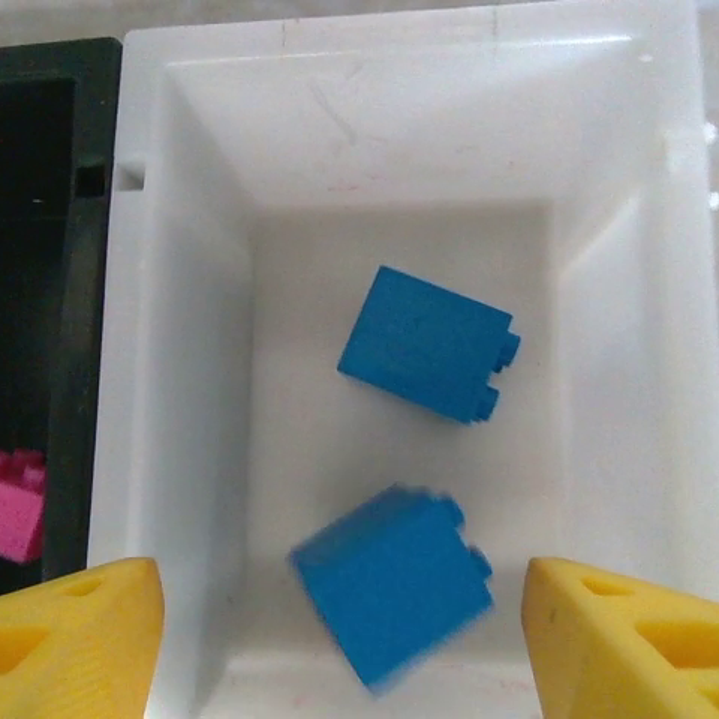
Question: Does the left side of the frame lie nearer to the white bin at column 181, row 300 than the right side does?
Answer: yes

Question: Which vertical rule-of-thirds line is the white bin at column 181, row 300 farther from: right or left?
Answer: right

